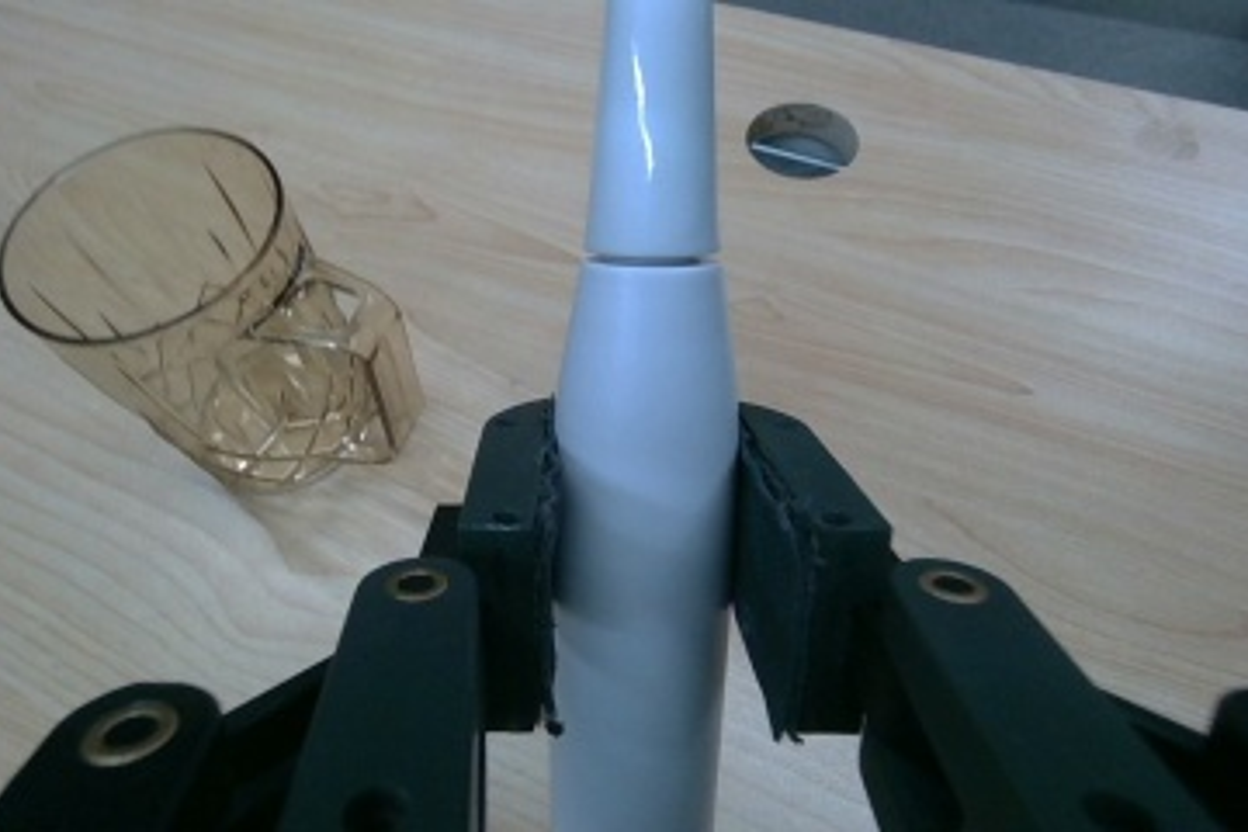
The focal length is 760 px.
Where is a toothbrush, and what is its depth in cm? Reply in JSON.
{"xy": [646, 469], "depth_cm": 8.6}
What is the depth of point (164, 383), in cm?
20.1
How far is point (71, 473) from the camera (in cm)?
28.2
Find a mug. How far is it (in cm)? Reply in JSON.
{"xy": [195, 313], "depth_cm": 18.6}
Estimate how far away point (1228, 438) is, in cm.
25.7
